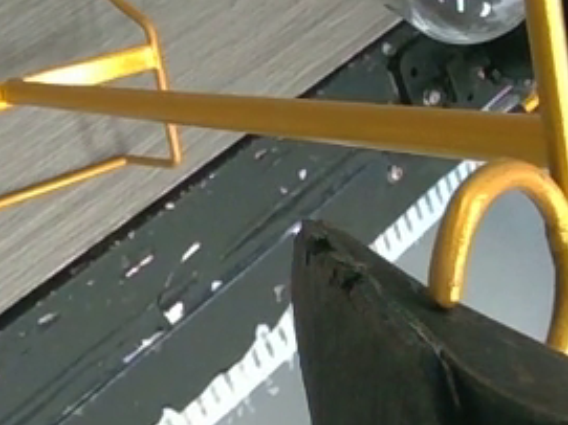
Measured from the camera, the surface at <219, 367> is 52 centimeters away.
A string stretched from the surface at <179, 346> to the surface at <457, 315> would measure 41 centimeters.
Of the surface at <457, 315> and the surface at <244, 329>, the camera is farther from the surface at <244, 329>.
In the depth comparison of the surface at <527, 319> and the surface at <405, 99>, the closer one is the surface at <405, 99>.
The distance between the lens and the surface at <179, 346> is 50 centimeters.
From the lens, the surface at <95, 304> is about 46 centimeters away.
